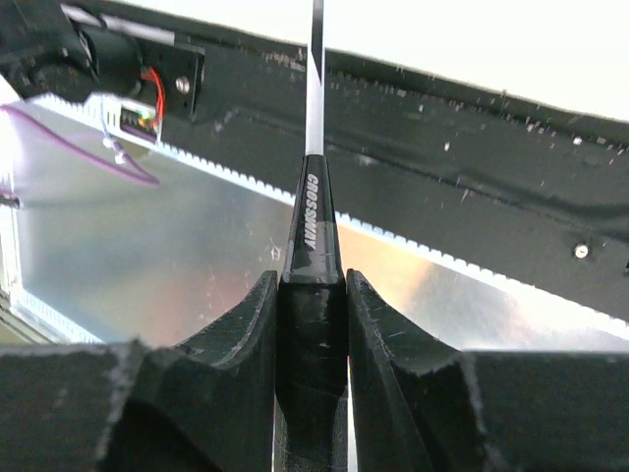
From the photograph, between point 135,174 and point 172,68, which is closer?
point 172,68

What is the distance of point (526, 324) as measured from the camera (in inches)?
12.78

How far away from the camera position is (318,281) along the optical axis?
129mm

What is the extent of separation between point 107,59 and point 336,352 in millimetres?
398

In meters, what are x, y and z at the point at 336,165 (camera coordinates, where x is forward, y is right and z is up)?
(0.361, 0.017, 0.068)

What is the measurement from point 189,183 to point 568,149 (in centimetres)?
37.5

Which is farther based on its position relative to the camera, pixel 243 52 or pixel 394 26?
pixel 243 52

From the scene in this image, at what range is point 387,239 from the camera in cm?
35.8

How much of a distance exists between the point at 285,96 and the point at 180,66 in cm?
13.1

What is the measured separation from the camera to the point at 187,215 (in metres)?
0.463

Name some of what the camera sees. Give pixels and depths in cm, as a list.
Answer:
- metal plate [147, 265]: 52.0 cm

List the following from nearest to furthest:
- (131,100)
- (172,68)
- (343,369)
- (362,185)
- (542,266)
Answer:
(343,369), (542,266), (362,185), (172,68), (131,100)

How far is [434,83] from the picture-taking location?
30.8 cm

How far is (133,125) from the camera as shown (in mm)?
462

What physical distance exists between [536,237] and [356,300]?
251 millimetres

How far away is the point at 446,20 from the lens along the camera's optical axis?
292mm

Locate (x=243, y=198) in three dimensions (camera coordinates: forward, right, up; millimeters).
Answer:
(419, -82, 44)

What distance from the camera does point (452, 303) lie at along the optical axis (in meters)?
0.348
